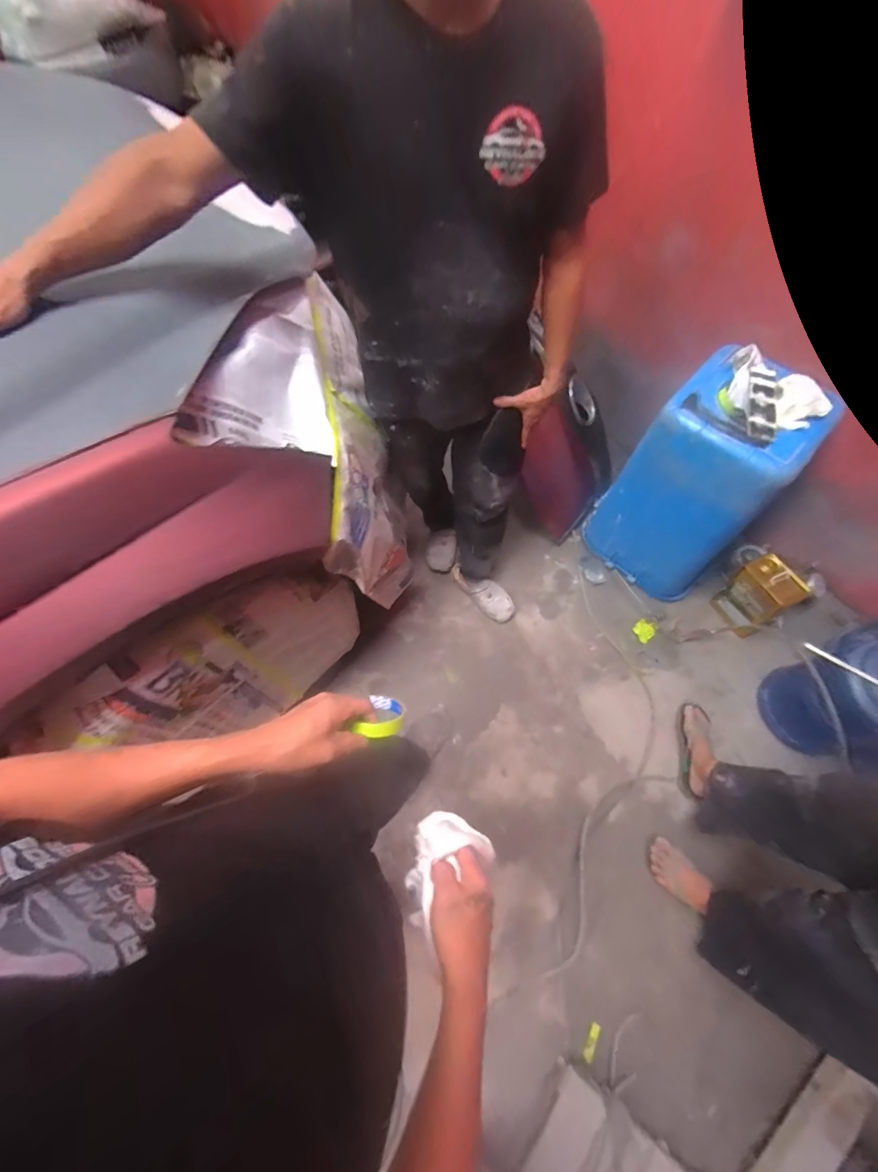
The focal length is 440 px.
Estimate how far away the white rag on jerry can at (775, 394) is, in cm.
108.1
